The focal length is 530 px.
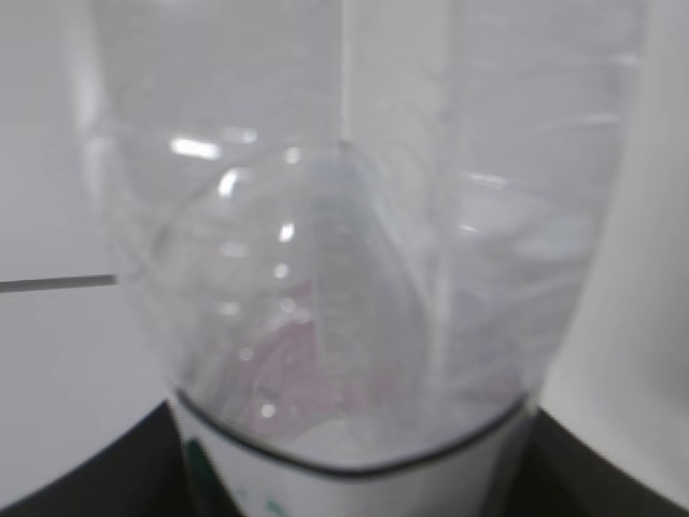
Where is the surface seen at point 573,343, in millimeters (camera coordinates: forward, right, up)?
(310, 133, -59)

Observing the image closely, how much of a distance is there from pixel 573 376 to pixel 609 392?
36 millimetres

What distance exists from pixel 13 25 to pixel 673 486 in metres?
0.428

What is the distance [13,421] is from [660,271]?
0.412 m

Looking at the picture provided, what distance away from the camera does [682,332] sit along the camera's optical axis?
8.79 inches

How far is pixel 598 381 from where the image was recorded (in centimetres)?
28.8

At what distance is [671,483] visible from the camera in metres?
0.236

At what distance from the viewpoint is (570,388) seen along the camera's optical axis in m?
0.318

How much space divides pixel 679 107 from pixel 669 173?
27mm

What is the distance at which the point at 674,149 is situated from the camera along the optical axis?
22.0 cm

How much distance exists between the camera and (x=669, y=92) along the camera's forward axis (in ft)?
0.723

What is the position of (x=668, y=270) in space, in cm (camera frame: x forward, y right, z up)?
(22.9, 13.8, -1.3)

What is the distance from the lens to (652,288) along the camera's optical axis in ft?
0.784

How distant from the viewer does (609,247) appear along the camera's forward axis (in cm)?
26.8

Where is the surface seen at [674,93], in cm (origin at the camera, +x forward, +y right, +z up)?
(21.8, 13.4, 6.0)

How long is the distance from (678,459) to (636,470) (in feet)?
0.112

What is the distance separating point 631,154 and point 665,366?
0.096 metres

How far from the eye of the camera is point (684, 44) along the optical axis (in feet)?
0.689
